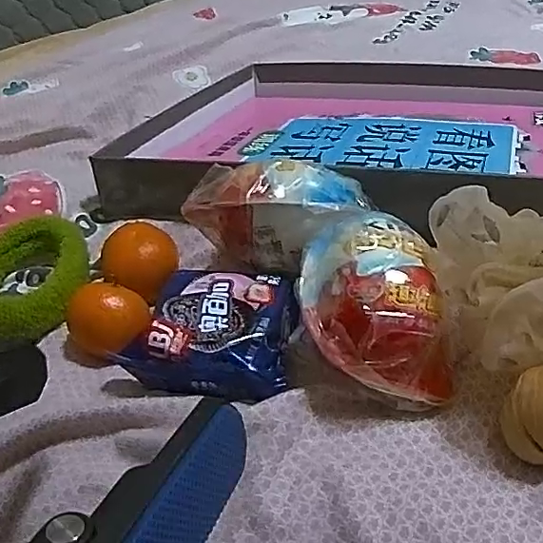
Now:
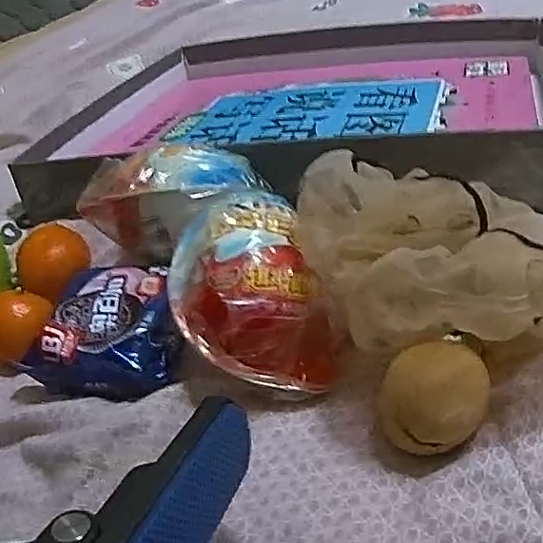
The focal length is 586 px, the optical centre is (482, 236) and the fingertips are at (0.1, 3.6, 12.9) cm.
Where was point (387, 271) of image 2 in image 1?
[523, 298]
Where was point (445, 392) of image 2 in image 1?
out of view
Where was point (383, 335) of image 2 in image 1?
[514, 355]
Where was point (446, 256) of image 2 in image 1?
out of view
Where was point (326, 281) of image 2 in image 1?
[461, 303]
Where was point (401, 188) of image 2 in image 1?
[532, 225]
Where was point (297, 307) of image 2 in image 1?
[430, 325]
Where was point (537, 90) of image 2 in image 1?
out of view
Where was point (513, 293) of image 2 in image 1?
out of view
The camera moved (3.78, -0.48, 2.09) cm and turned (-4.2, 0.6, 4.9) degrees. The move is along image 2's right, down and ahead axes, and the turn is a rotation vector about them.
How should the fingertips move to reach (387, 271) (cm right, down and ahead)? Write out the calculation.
Match in image 1: (523, 298)
Lens distortion: small
With the camera's turn undone = (523, 298) rotated by (4.2, -0.6, -4.9) degrees = (520, 251)
Disparity in x = 520 − 387 = 133 px
Pixels from centre = 520 − 482 = 38 px
Depth = (focal length × move right − pixels from centre × move ahead) / disparity = (586 × 3.78 − 38 × 2.09) / 133 = (2215.08 − 79.42) / 133 = 2135.66 / 133 = 16.1 cm
Right of the camera = (x − centre x) × depth / focal length = (387 − 482) × 16.1 / 586 = -2.6 cm
Down from the camera = (y − centre y) × depth / focal length = (271 − 236) × 16.1 / 586 = 1.0 cm
From the fingertips = (right, down, depth) − fingertips = (-2.6, 1.0, 16.1) − (0.1, 3.6, 12.9) = (-2.7, -2.6, 3.2) cm
If I closed now, would that point be between the fingertips? no
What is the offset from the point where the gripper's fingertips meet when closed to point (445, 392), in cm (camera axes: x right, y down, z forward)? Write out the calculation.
Match in image 1: out of view, so can't triangulate
Depth ≈ 14.9 cm
Right of the camera = (x − centre x) × depth / focal length = (445 − 482) × 14.9 / 586 = -0.9 cm
Down from the camera = (y − centre y) × depth / focal length = (392 − 236) × 14.9 / 586 = 4.0 cm
From the fingertips = (right, down, depth) − fingertips = (-0.9, 4.0, 14.9) − (0.1, 3.6, 12.9) = (-1.0, 0.4, 2.0) cm
If I closed now, would that point be between the fingertips? no
